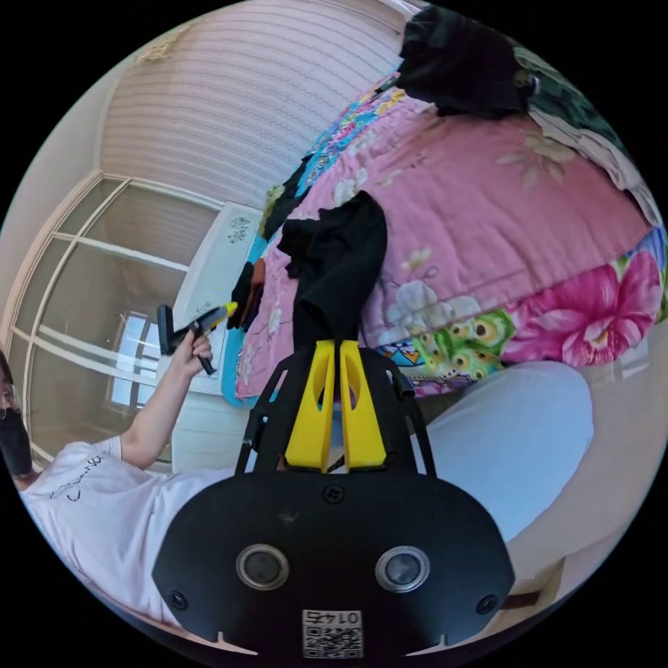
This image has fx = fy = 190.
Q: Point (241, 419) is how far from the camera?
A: Estimated at 1.402 m.
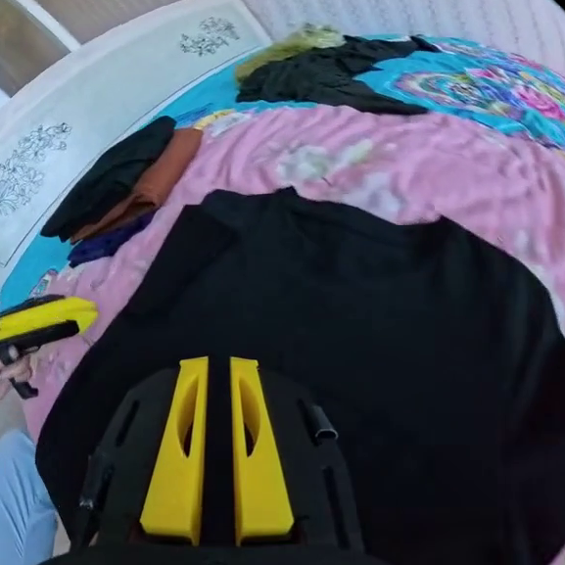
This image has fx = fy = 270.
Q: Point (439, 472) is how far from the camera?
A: Estimated at 0.150 m.
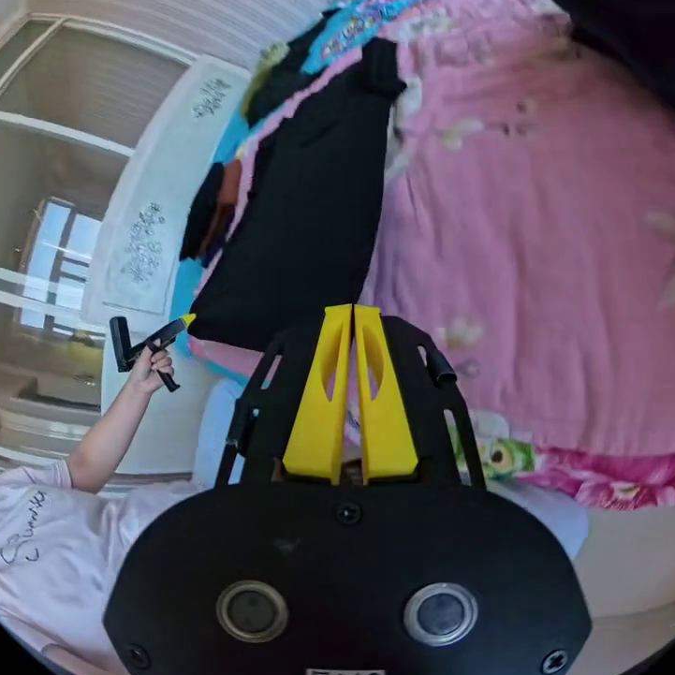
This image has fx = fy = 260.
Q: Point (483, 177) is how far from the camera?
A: Estimated at 0.204 m.
